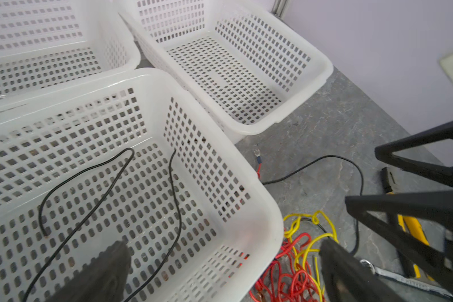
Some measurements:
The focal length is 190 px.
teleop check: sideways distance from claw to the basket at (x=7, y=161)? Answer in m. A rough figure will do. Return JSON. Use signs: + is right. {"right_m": -0.24}
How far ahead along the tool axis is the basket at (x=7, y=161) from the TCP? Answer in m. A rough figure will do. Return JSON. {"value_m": 0.13}
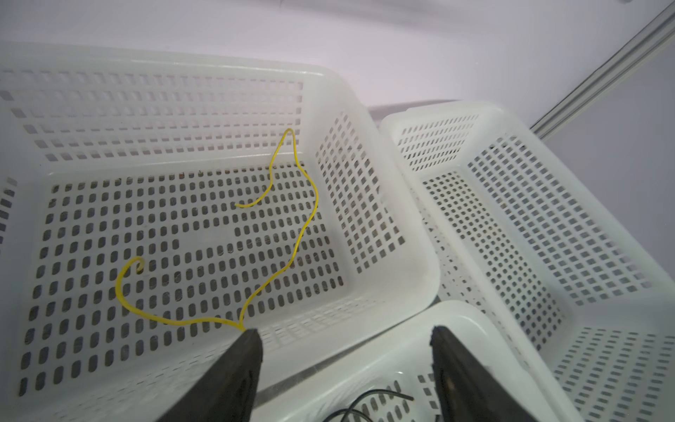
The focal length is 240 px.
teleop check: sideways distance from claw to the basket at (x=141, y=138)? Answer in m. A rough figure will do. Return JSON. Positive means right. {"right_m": -0.20}
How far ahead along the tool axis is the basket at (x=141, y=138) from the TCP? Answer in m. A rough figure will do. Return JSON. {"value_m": 0.19}
